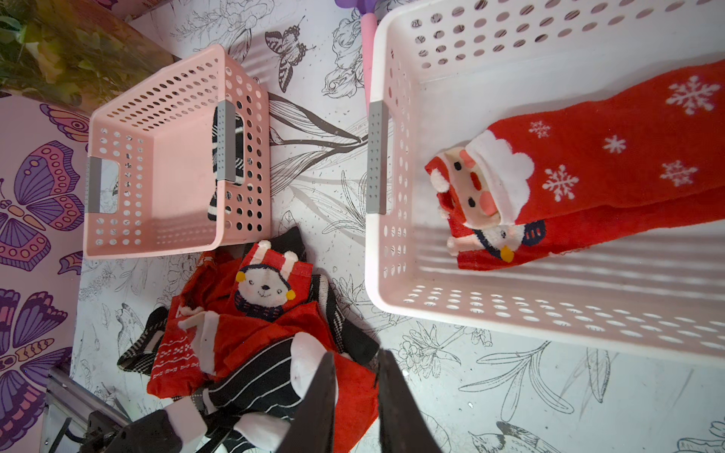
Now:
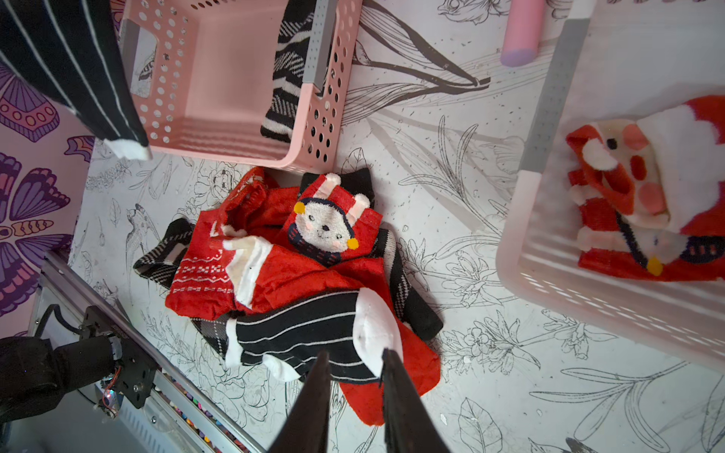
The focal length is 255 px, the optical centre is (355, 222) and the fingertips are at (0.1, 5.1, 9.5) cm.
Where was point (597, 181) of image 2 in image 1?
[447, 199]
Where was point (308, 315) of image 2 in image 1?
[258, 369]
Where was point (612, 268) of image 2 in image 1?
[479, 264]
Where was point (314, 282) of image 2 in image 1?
[260, 338]
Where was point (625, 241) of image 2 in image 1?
[479, 240]
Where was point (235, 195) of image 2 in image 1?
[191, 278]
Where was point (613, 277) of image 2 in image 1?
[483, 271]
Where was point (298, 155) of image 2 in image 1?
[224, 236]
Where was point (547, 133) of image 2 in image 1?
[374, 183]
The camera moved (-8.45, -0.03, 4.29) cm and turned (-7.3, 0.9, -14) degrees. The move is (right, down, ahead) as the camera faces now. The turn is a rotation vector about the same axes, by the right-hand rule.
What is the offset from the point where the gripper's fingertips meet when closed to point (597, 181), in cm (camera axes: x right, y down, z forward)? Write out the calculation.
Match in image 1: (447, 199)
Lens distortion: small
Corrected for the turn = (447, 199) rotated by (7.3, -0.9, 14) degrees = (451, 189)
Shift in x = 451 − 597 = -146 px
Pixels from centre = 451 − 355 = 96 px
Depth = (focal length × move right − pixels from centre × move ahead) ÷ shift = (255 × (-8.45) − 96 × 4.29) ÷ (-146) = (-2154.75 − 411.84) ÷ (-146) = -2566.59 ÷ (-146) = 17.6 cm
Right of the camera ≈ 16.8 cm
Down from the camera ≈ -2.6 cm
From the fingertips = (right, down, depth) − fingertips = (16.8, -2.6, 17.6) − (0.1, 5.1, 9.5) = (16.7, -7.7, 8.1) cm
Is that point where the fingertips would close? no
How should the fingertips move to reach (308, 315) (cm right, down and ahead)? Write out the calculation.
Match in image 1: (258, 369)
Lens distortion: small
Corrected for the turn = (258, 369) rotated by (7.3, -0.9, 14) degrees = (232, 303)
Shift in x = 232 − 308 = -76 px
Pixels from centre = 232 − 355 = -123 px
Depth = (focal length × move right − pixels from centre × move ahead) ÷ shift = (255 × (-8.45) − (-123) × 4.29) ÷ (-76) = (-2154.75 − (-527.67)) ÷ (-76) = -1627.08 ÷ (-76) = 21.4 cm
Right of the camera ≈ -4.0 cm
Down from the camera ≈ 7.3 cm
From the fingertips = (right, down, depth) − fingertips = (-4.0, 7.3, 21.4) − (0.1, 5.1, 9.5) = (-4.1, 2.2, 11.9) cm
Is that point where the fingertips would close? no
